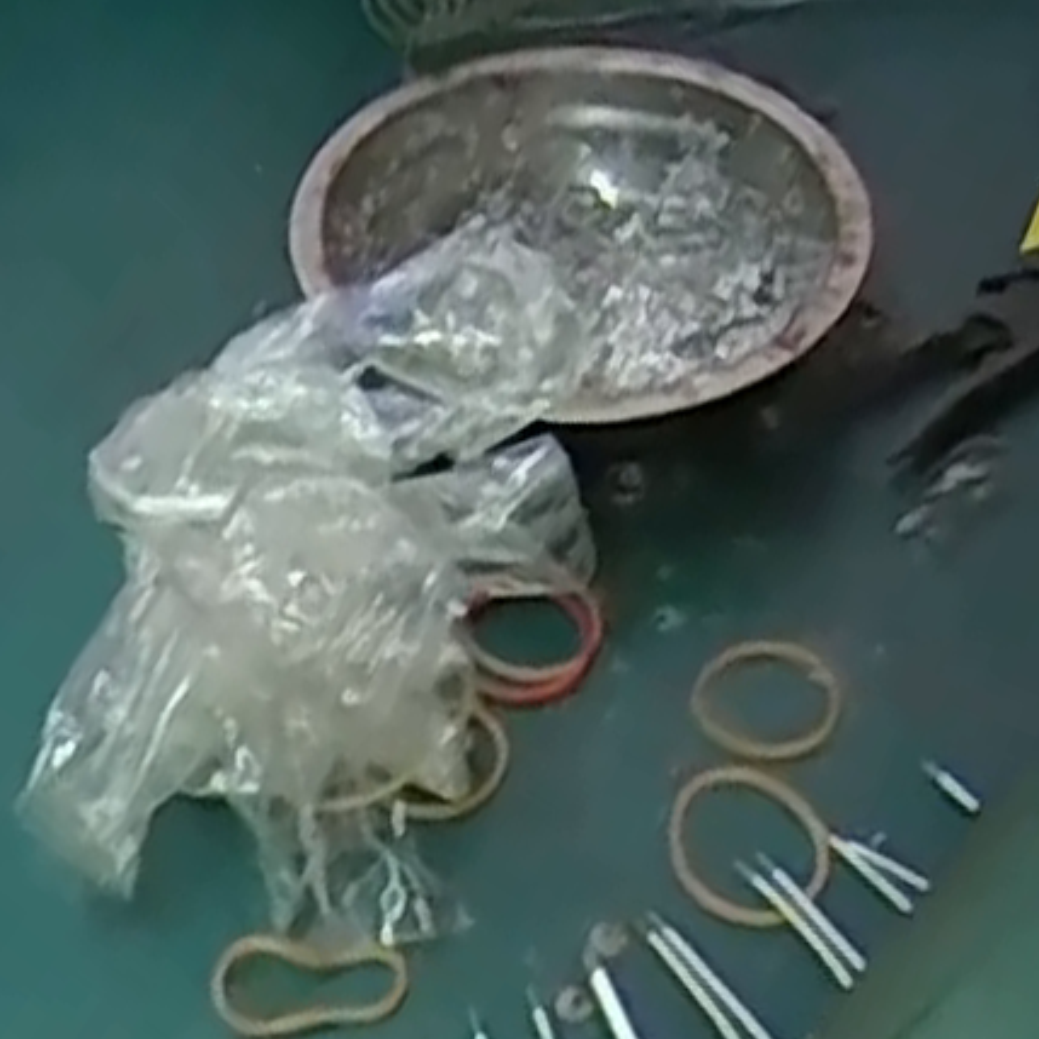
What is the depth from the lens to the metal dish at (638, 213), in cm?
43.0
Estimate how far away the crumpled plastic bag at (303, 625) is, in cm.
35.2
